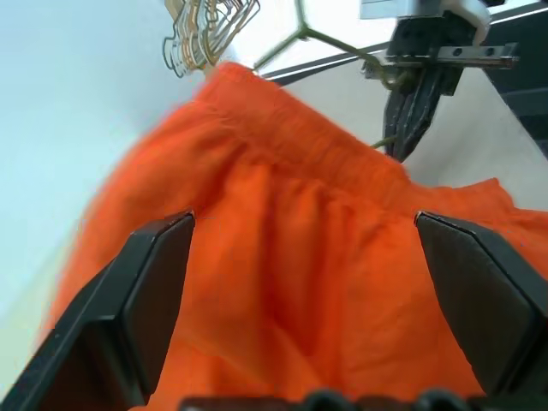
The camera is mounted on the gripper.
Q: Distance of the surface at x=470, y=175 from the lens?
A. 14.5 in
B. 24.1 in
A: A
Q: Distance of the surface at x=30, y=203 from the lens?
A. 26.1 in
B. 36.9 in
C. 52.2 in
D. 18.4 in
A: A
Q: Distance of the surface at x=462, y=308 from the lens?
A. 6.5 in
B. 4.6 in
C. 9.4 in
D. 3.2 in
A: D
